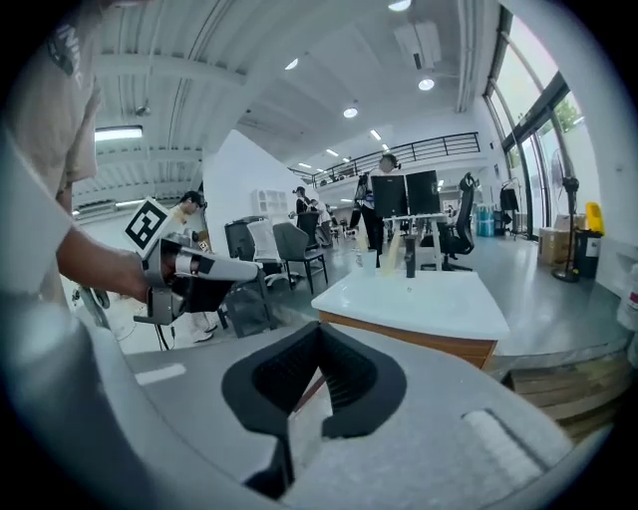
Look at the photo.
The basin @ (414, 299) sits 1.4 ft from the camera.
The spot at (388, 188) sits 4.8 ft from the camera.
The spot at (408, 134) sits 14.1 ft from the camera.
The spot at (245, 332) sits 4.0 ft from the camera.
The spot at (262, 297) sits 4.2 ft from the camera.
The spot at (377, 126) sits 15.1 ft from the camera.
